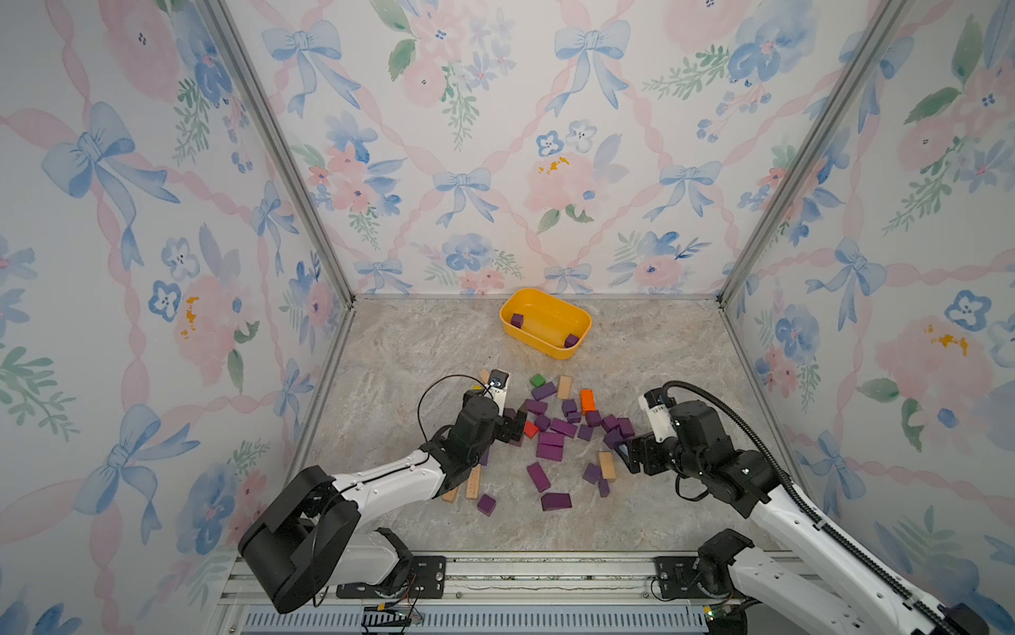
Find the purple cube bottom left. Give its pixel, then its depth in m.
(486, 504), 0.825 m
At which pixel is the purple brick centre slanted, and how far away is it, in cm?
(559, 426), 95.6 cm
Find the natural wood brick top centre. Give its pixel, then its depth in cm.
(564, 387), 102.4 cm
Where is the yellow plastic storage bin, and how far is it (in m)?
(548, 319), 1.166 m
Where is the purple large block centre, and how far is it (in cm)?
(548, 446), 92.1 cm
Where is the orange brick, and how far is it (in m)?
(588, 398), 0.995 m
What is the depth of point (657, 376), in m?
1.05
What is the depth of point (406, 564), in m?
0.66
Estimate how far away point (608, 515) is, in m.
0.83
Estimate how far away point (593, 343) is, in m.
1.13
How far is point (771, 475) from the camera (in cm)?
53.8
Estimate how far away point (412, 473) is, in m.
0.57
